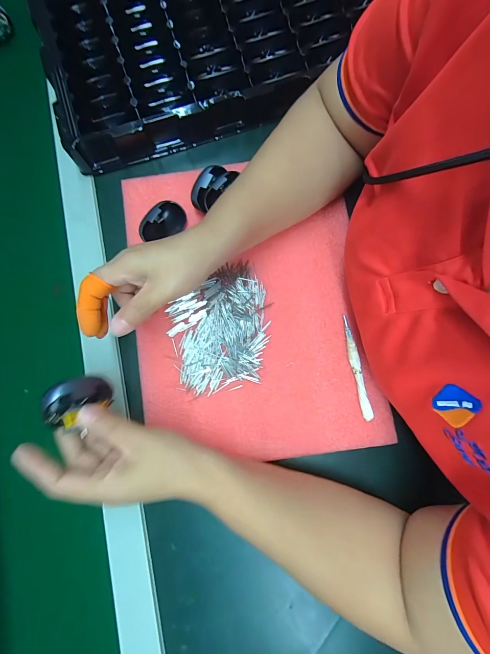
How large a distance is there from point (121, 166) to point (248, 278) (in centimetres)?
22.0

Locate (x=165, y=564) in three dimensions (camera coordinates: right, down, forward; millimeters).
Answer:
(-81, 241, 307)

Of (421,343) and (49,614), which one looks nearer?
(421,343)

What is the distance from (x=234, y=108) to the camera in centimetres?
34.3

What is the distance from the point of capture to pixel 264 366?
324 millimetres

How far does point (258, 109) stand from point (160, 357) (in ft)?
1.050

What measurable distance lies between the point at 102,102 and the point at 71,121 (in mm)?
69

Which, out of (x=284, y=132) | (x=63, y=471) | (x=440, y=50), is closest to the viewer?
(x=440, y=50)

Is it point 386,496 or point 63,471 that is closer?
point 63,471

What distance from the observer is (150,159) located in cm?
36.9

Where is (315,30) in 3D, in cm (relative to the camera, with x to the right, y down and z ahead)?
(8.8, -37.1, 35.7)

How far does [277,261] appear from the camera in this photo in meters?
0.338

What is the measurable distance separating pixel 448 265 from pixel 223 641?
0.402 metres

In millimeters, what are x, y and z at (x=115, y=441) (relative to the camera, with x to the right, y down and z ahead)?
(-105, 92, 240)

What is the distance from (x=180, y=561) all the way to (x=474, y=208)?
1.302 ft

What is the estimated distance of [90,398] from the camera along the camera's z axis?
25.7 cm

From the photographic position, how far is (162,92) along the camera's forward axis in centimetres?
37.7

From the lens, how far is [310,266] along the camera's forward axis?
0.336 m

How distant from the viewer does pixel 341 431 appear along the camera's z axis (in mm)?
313

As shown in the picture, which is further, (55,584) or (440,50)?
(55,584)

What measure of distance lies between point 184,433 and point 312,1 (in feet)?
1.789

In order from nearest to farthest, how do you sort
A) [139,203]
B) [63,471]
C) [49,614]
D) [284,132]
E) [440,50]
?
[440,50] < [63,471] < [284,132] < [139,203] < [49,614]

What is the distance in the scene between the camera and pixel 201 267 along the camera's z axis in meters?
0.261
